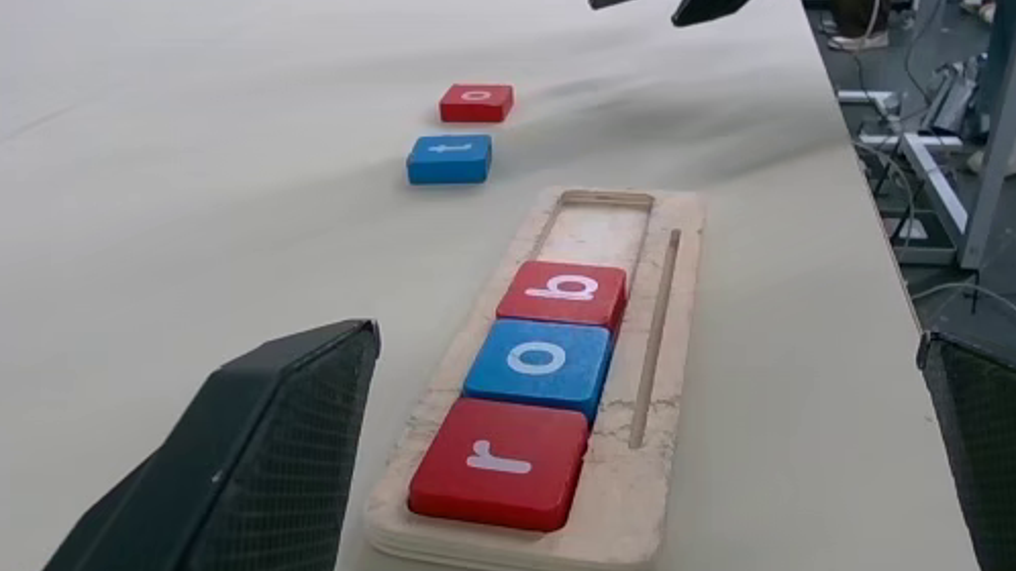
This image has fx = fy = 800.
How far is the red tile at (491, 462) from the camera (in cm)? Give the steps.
Actual size ~ 3.0 cm
Endpoints: (427, 454), (578, 475)
Size in the image = sqrt((578 - 427)**2 + (475 - 454)**2) = 152 px
Depth = focal length * actual size / size in the image = 800 * 3.0 / 152 = 15.8 cm
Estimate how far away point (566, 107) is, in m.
0.376
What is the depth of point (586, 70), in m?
0.425
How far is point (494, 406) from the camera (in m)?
0.171
